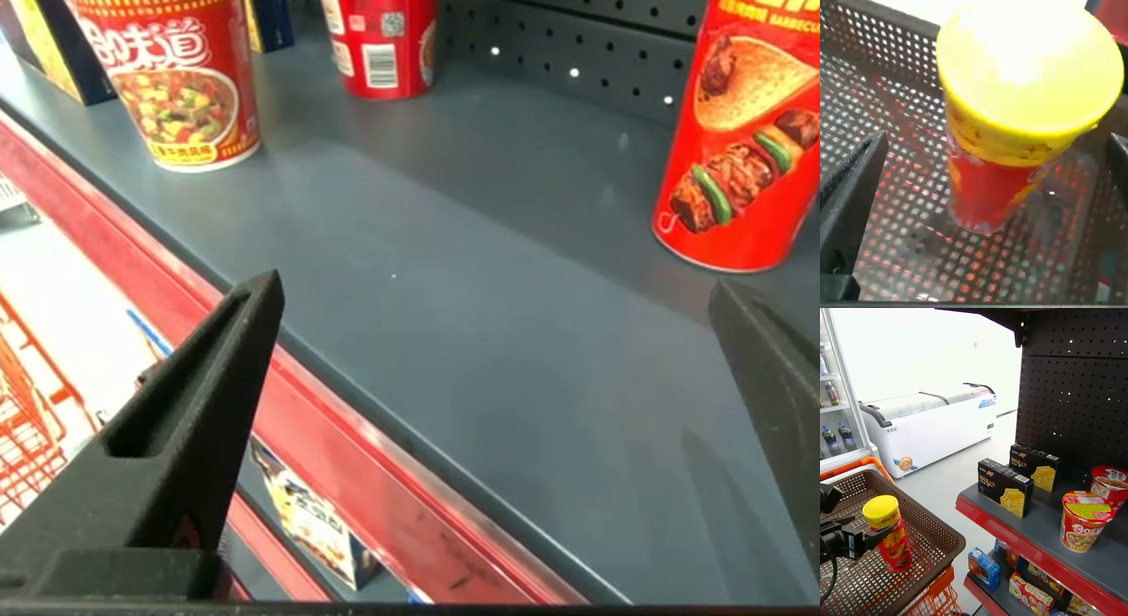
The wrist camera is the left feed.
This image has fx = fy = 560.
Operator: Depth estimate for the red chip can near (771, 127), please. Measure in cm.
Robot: roughly 18.6 cm
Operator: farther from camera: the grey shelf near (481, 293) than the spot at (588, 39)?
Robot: no
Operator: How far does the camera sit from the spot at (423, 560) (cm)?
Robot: roughly 19.0 cm
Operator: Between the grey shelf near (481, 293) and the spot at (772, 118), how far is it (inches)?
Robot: roughly 4.9 in
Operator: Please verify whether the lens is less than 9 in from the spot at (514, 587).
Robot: yes
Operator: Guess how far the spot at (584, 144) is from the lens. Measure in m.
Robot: roughly 0.312 m
